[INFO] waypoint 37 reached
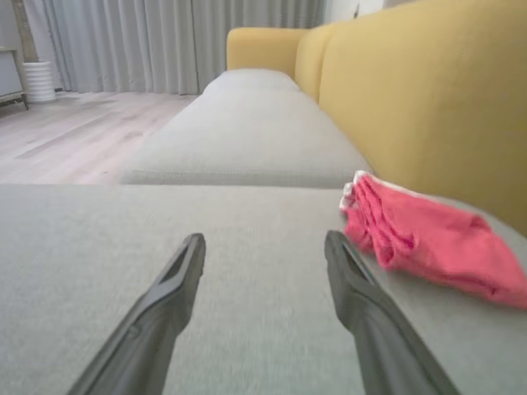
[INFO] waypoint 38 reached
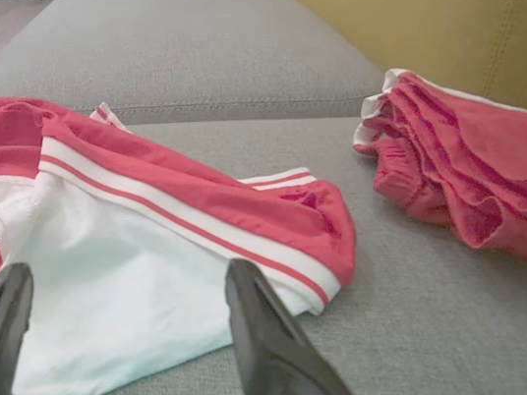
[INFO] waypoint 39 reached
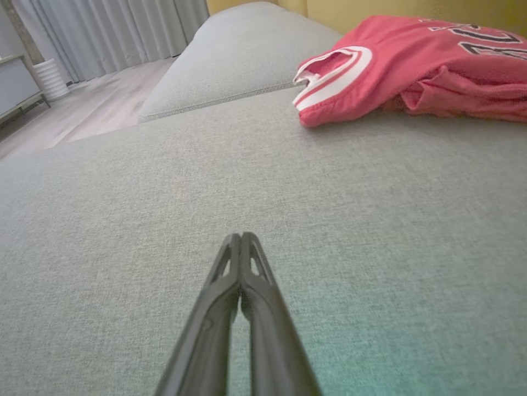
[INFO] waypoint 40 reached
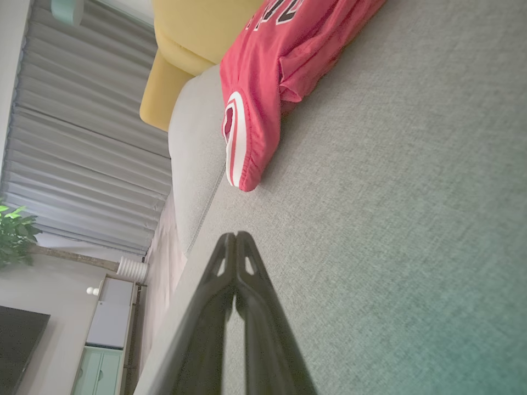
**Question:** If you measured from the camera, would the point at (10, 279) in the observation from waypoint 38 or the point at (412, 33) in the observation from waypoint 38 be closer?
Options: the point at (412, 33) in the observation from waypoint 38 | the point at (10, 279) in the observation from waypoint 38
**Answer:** the point at (10, 279) in the observation from waypoint 38

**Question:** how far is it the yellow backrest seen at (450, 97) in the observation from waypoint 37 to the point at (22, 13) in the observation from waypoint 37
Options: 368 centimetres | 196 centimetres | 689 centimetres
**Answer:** 368 centimetres

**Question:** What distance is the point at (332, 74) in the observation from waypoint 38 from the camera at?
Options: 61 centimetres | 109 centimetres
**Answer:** 61 centimetres

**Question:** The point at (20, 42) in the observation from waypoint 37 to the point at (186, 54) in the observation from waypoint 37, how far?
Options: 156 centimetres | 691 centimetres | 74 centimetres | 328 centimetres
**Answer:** 156 centimetres

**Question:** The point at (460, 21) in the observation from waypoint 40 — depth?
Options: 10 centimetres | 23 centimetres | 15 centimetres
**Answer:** 15 centimetres

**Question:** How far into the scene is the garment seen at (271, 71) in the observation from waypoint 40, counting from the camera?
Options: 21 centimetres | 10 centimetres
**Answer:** 21 centimetres

